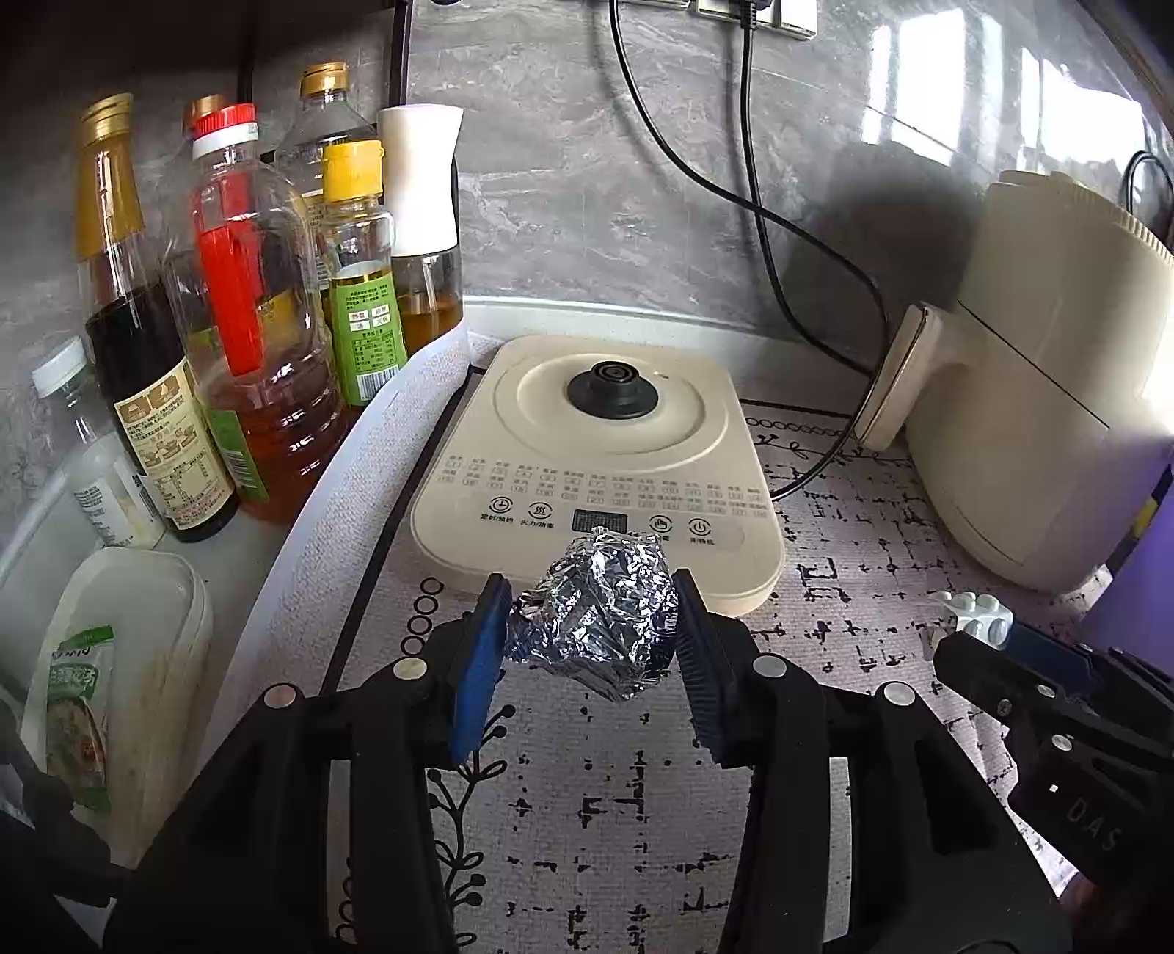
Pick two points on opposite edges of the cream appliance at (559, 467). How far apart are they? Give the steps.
Real span ≈ 17.1 cm
Opposite edges: (436, 456), (766, 486)
Span in the image = √((766 - 436)² + (486 - 456)²) = 331 px
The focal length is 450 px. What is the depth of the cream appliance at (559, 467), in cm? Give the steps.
Depth = focal length × real span / span in the image = 450 × 17.1 / 331 = 23.2 cm
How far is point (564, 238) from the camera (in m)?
0.308
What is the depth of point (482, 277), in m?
0.331
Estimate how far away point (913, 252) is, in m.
0.272
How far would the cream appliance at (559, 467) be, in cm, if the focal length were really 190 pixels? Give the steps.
Depth = focal length × real span / span in the image = 190 × 17.1 / 331 = 9.8 cm
